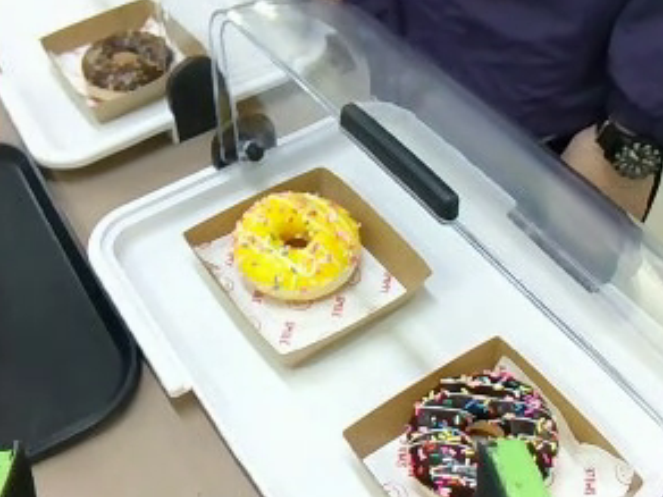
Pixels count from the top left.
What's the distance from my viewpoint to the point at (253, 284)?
About 58.3 centimeters.
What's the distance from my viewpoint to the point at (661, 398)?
About 52.5 centimeters.
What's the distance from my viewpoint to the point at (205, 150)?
About 71.6 centimeters.
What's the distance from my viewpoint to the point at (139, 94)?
About 74.4 centimeters.
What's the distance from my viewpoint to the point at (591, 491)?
About 47.0 centimeters.
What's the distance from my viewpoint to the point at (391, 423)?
About 50.8 centimeters.
